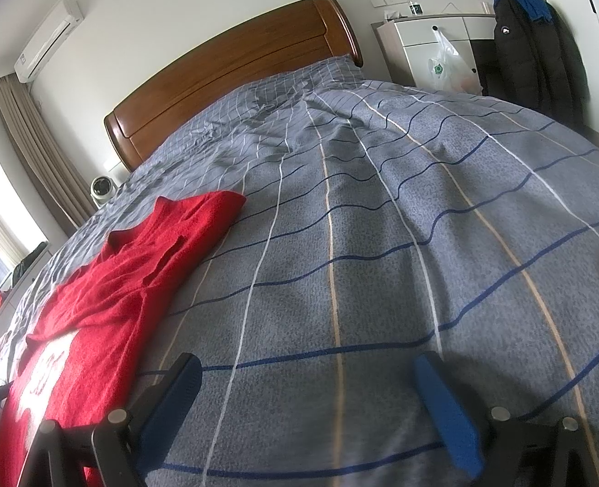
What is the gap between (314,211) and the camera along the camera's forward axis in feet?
0.69

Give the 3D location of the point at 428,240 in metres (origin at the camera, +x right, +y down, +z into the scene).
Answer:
(0.065, -0.003, 0.133)

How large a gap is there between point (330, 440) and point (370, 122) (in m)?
0.35

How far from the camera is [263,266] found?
0.584 feet

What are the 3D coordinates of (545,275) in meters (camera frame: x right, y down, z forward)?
(0.102, 0.009, 0.083)

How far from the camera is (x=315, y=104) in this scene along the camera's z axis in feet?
1.97

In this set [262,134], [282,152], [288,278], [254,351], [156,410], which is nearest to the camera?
[156,410]

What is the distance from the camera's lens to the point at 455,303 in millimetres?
98

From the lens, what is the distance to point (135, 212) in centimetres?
55.3

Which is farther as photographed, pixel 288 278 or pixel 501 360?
pixel 288 278

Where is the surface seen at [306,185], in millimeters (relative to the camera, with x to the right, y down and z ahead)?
(6, -53, 254)

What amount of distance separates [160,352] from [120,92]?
7.818ft

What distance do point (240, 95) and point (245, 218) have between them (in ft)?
4.35

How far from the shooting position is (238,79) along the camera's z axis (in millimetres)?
1549

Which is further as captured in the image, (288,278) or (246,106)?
(246,106)

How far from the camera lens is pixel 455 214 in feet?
0.45

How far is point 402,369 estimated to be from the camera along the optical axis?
0.09 m

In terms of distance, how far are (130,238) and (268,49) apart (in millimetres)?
1631

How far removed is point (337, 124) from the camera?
0.38m

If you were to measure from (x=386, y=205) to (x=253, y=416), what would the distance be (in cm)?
14.5

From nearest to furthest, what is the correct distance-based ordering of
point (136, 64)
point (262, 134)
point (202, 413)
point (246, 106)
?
1. point (202, 413)
2. point (262, 134)
3. point (246, 106)
4. point (136, 64)

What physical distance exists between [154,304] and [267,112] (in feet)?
3.27

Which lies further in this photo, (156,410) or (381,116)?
(381,116)
